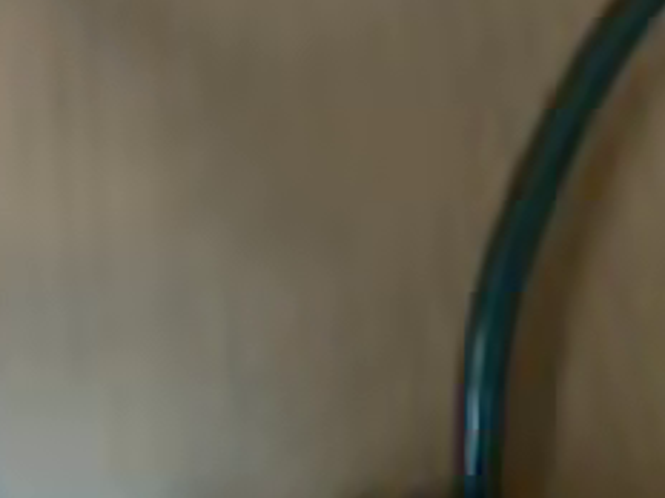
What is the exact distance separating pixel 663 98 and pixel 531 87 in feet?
0.051

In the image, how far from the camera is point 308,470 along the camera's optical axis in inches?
4.03

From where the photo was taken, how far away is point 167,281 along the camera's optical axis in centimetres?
10.7

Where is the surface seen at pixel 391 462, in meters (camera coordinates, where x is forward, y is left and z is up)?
(0.102, -0.007, -0.024)

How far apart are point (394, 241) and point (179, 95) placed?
31mm

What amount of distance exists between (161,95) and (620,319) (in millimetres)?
59

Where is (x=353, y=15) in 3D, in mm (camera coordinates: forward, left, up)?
(110, -3, 28)

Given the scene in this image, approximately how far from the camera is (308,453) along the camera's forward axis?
0.337 feet

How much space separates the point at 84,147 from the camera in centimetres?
11.0

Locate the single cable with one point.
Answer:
(480,402)

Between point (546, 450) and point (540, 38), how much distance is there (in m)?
0.047

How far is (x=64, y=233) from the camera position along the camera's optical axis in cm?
10.9

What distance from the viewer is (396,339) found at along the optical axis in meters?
0.104

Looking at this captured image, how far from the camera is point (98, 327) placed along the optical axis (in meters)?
0.107

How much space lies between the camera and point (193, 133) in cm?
11.0
